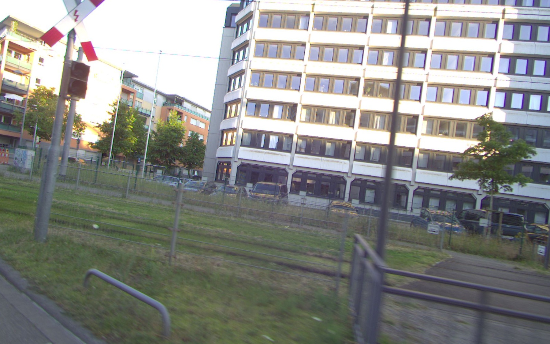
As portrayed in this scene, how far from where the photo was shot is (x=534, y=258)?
1185cm

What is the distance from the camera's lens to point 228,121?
34513mm

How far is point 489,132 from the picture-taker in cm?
1427

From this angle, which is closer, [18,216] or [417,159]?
[18,216]

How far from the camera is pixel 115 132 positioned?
95.5 feet

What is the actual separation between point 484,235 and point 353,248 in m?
8.75

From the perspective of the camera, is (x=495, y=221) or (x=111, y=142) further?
(x=111, y=142)

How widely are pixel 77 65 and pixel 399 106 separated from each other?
490 cm

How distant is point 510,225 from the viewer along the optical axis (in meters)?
14.9

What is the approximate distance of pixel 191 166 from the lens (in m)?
60.5

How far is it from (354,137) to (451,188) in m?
10.2

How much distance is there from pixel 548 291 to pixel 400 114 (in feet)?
23.7

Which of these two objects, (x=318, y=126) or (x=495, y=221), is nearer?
(x=495, y=221)

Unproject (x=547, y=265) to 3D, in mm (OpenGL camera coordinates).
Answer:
(9736, -3207, -10812)

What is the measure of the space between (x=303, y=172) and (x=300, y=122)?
5.06 metres

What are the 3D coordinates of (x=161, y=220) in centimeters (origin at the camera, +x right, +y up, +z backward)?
(-333, -136, -878)

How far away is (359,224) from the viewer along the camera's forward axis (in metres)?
13.4

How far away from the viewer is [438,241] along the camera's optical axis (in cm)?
1285

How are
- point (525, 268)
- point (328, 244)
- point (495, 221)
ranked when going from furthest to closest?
point (495, 221) → point (525, 268) → point (328, 244)

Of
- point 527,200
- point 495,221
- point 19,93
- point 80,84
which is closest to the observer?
point 80,84

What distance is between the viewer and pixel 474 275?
776 centimetres

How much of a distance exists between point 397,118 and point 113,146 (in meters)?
30.8

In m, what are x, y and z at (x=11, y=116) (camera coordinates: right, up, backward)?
(-35.69, 7.22, -40.68)
